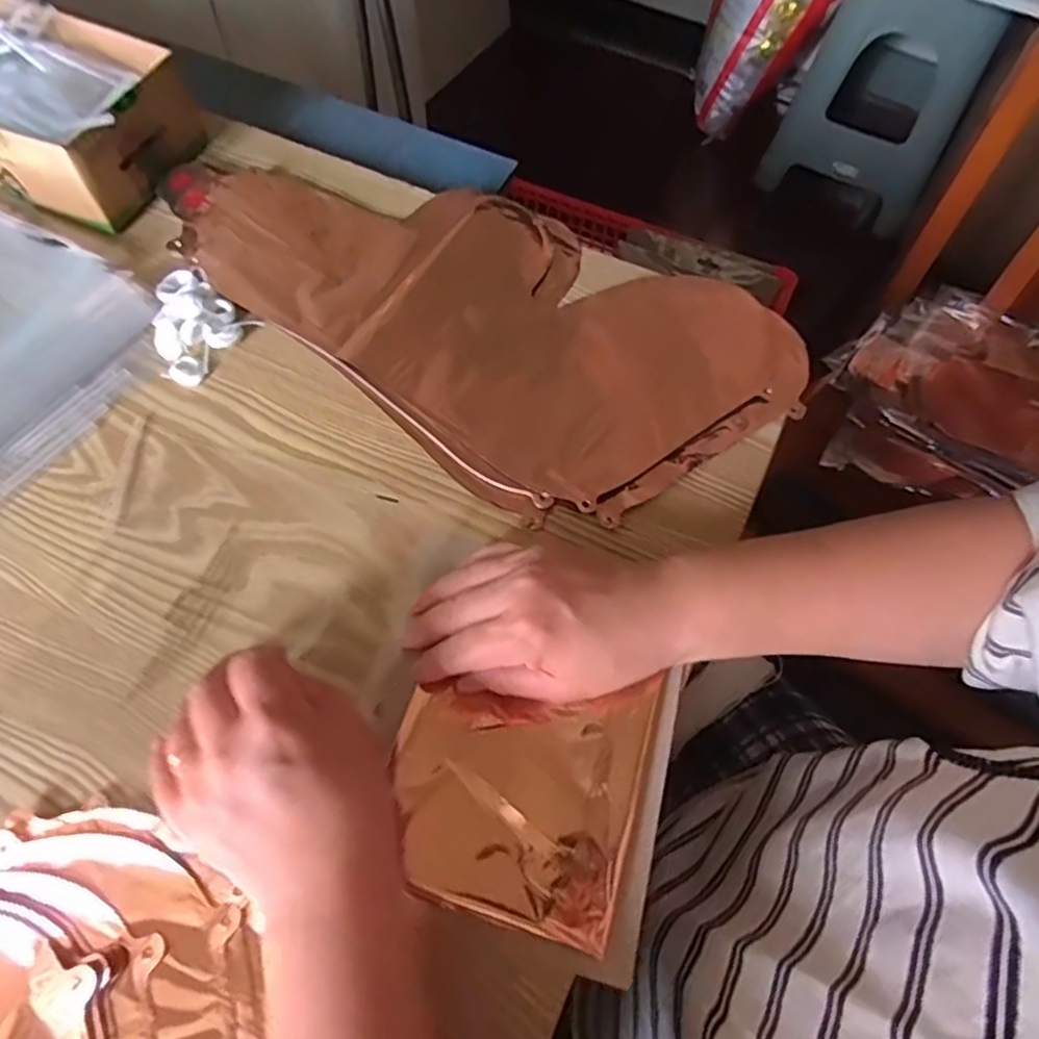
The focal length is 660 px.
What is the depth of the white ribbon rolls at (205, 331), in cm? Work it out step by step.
Opposite edges: (166, 375), (236, 308)
Real size ≈ 6.6 cm
Size in the image = √((236 − 166)² + (375 − 308)²) = 97 px
Depth = focal length × real size ÷ size in the image = 660 × 6.6 ÷ 97 = 44.9 cm
